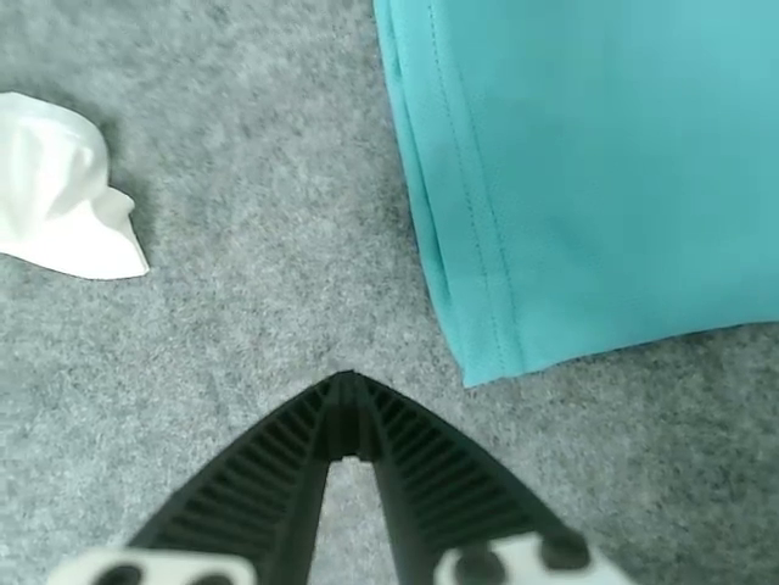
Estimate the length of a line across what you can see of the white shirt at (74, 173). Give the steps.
True size ≈ 5.4 cm
Edges: (74, 112), (74, 276)
Size in the image = 276 - 112 = 164 px
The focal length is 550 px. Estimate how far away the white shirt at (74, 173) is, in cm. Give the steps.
Distance = focal length * true size / size in the image = 550 * 5.4 / 164 = 18.1 cm
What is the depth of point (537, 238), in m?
0.17
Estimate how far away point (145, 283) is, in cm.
19.5
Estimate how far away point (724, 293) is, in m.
0.17
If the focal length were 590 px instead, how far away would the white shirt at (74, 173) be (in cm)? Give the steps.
Distance = focal length * true size / size in the image = 590 * 5.4 / 164 = 19.4 cm
